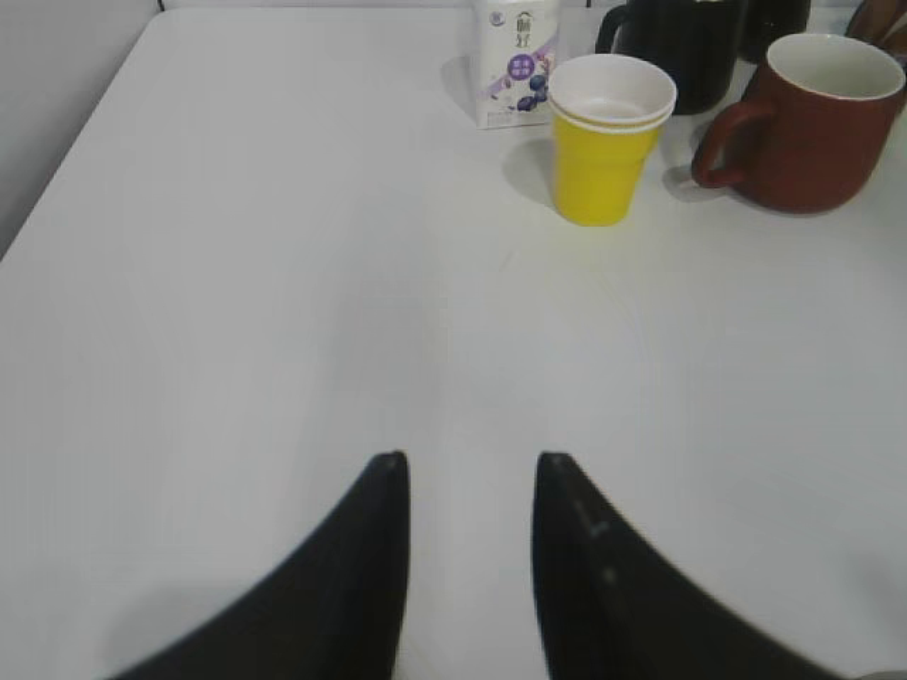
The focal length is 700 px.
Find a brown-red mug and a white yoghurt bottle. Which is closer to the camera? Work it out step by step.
Brown-red mug: at (808, 121), depth ≈ 40.0 cm
White yoghurt bottle: at (513, 64), depth ≈ 47.8 cm
Depths: 40.0 < 47.8
Closer to the camera: brown-red mug
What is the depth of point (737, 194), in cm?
46.1
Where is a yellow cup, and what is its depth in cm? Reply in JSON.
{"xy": [610, 140], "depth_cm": 39.2}
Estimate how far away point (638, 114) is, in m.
0.423
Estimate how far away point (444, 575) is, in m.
0.290
